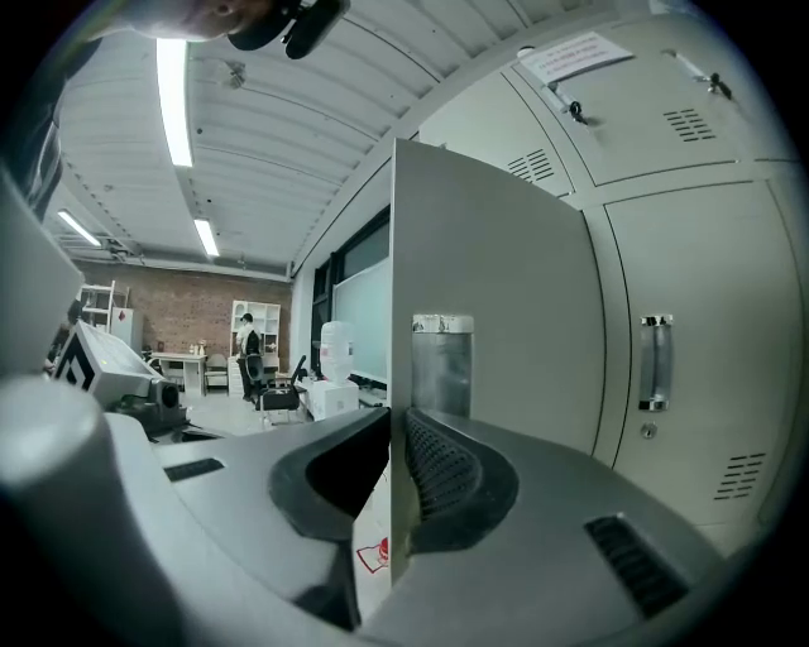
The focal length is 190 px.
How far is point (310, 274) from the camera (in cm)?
365.6
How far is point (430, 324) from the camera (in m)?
0.118
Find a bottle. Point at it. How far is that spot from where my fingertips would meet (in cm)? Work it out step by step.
Where the fingertips would meet: at (388, 405), depth ~ 10.7 cm
Bottle: at (335, 334), depth ~ 142.1 cm
Forward = object depth - fingertip depth = 142.1 - 10.7 = 131.4 cm
Right of the fingertips ~ -49.0 cm
Down from the fingertips ~ 8.7 cm
Distance = sqrt(forward**2 + right**2 + down**2) = sqrt(131.4**2 + (-49.0)**2 + 8.7**2) = 140.5 cm
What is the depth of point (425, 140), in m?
0.426
